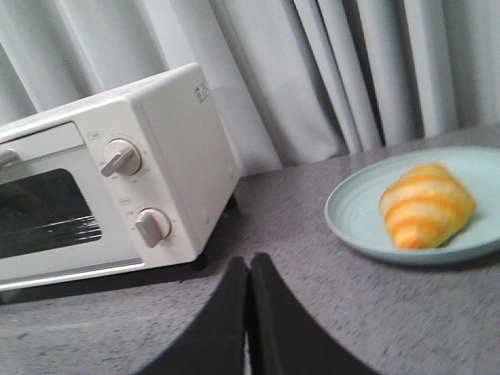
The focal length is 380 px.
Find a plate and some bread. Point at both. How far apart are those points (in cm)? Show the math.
Plate: pixel (353, 216), depth: about 43.5 cm
Bread: pixel (427, 206), depth: about 34.0 cm
Difference across the image: about 4.4 cm
Depth difference = 43.5 - 34.0 = 9.5 cm
Straight-line distance = sqrt(difference across the image^2 + depth difference^2) = sqrt(4.4^2 + 9.5^2) = 10.5 cm
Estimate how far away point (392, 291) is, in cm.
31.9
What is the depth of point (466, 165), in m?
0.437
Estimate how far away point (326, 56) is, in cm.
57.4
